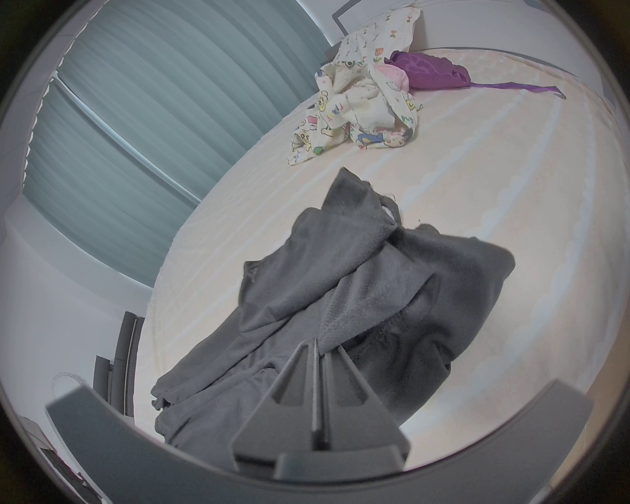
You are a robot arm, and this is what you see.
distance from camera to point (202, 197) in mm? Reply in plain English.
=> The distance from the camera to point (202, 197) comes out to 1389 mm.
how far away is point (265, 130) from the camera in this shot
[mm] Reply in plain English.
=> In this image, the depth of point (265, 130) is roughly 1221 mm.
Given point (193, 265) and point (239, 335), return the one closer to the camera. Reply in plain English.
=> Between point (193, 265) and point (239, 335), the one more in the foreground is point (239, 335).
